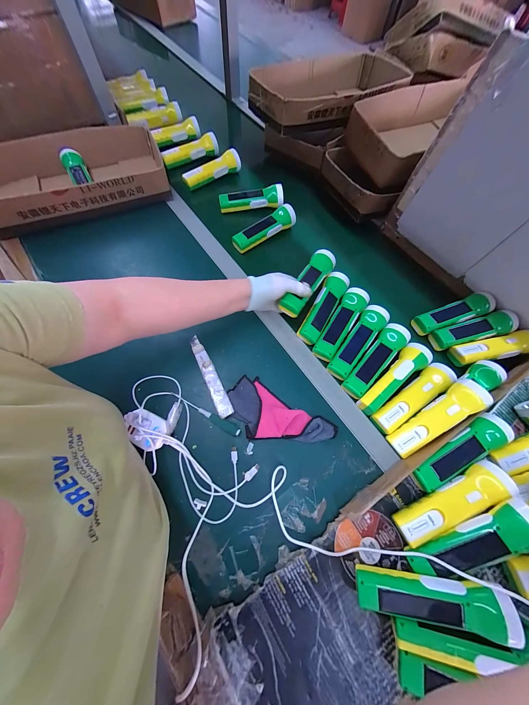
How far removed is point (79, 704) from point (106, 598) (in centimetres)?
4.9

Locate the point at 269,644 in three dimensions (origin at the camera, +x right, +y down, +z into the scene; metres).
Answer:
(0.007, 0.384, 0.310)

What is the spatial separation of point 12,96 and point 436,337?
3.960 ft

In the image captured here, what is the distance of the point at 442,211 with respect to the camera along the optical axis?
0.527 m

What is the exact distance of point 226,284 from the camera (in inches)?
15.93

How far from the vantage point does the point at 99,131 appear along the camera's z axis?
0.636 meters

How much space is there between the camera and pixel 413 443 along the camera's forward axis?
0.390m

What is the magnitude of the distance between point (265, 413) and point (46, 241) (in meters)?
0.672

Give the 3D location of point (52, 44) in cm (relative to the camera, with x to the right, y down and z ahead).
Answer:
(-54.5, -79.1, 60.4)

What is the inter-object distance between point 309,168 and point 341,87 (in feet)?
1.384

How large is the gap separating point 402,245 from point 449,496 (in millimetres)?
576

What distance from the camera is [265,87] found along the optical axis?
61.0cm

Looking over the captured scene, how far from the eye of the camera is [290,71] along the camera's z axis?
2.428 feet

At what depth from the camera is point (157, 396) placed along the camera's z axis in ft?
1.400

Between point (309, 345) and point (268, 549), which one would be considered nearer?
point (268, 549)

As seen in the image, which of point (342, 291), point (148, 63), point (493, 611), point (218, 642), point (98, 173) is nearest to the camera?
point (493, 611)

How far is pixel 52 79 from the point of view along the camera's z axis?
25.90 inches

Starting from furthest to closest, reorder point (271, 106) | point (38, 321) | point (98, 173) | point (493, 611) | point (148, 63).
point (148, 63)
point (98, 173)
point (271, 106)
point (493, 611)
point (38, 321)

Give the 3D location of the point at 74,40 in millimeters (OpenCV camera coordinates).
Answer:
(-481, -791, 597)

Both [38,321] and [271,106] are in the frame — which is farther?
[271,106]

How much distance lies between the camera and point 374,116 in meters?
0.677

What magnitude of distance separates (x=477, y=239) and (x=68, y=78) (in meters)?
1.143

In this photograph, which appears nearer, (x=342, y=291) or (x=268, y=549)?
(x=268, y=549)
